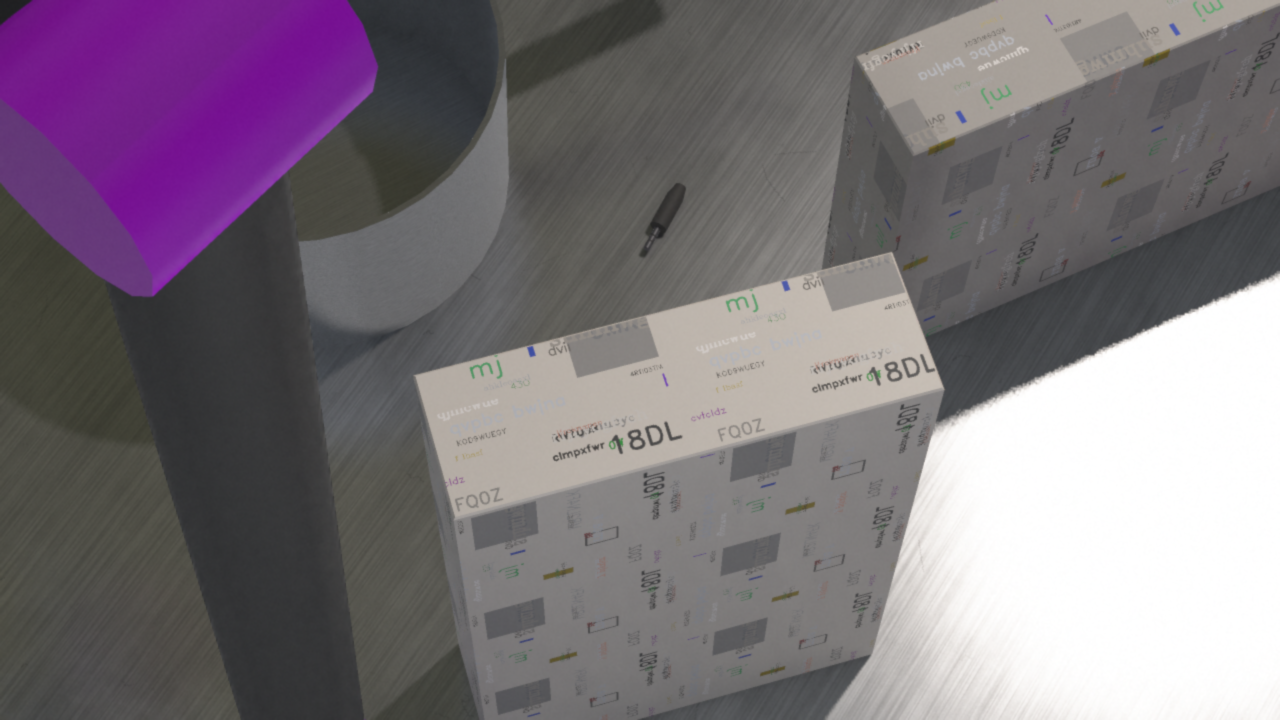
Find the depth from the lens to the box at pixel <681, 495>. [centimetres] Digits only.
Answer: 93.6
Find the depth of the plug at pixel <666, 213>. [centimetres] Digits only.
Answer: 127.2
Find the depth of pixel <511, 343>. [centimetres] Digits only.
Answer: 125.0
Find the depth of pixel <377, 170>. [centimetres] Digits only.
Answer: 128.7
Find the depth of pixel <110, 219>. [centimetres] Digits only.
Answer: 45.8
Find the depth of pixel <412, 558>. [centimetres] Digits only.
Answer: 120.0
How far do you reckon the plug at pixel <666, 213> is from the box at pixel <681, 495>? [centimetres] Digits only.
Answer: 35.7
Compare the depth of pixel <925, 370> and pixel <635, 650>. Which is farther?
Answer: pixel <635, 650>
